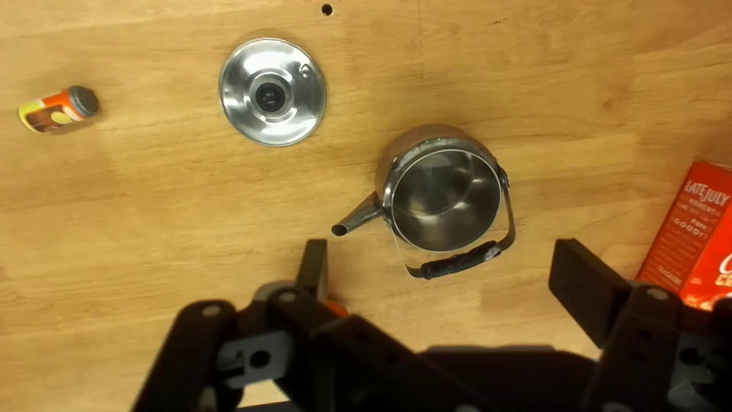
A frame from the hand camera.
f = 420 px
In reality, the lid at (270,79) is 9.4cm wide.
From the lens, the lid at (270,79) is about 36.6cm away.
